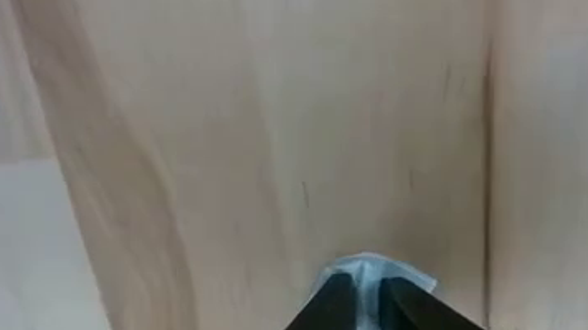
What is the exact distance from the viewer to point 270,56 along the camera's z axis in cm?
8.2

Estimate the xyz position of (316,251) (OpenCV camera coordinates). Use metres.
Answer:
(0.004, 0.015, 0.094)

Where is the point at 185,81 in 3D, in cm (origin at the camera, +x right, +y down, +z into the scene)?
(-1.6, -1.2, 8.5)

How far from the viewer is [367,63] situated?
0.081 metres

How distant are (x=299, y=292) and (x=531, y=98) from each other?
2.00 inches

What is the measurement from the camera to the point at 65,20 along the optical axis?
0.277ft

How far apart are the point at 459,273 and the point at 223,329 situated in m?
0.044

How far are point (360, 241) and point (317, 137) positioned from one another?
0.020 m

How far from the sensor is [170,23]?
0.270ft

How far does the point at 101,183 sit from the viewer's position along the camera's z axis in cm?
9.2

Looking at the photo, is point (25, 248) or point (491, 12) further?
point (25, 248)

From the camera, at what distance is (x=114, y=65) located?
0.085m

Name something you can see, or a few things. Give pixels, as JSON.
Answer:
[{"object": "small white packet", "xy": [375, 284]}]

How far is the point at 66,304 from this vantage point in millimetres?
102

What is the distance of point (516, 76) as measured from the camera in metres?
0.079

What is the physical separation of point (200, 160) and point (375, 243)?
3.2 cm
